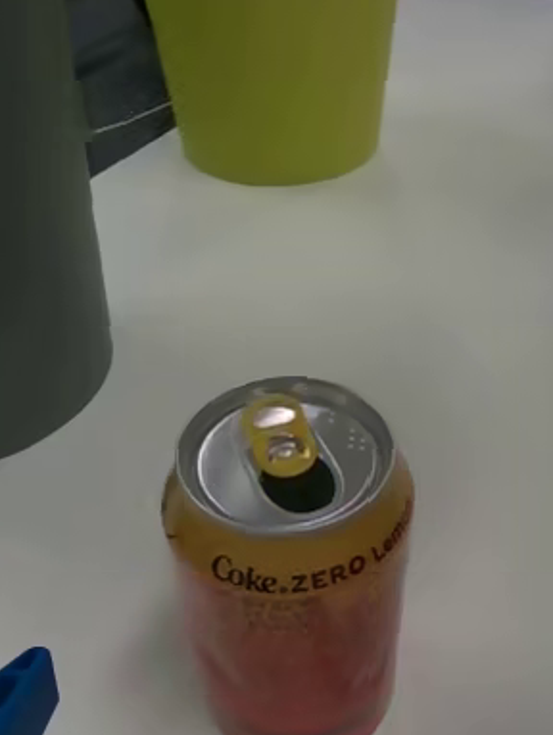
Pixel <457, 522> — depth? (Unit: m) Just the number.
0.324
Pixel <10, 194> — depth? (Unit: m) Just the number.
0.318
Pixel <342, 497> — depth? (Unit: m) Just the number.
0.178
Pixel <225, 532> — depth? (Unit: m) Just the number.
0.173
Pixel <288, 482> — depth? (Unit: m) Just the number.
0.181
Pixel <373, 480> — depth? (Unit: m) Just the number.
0.180
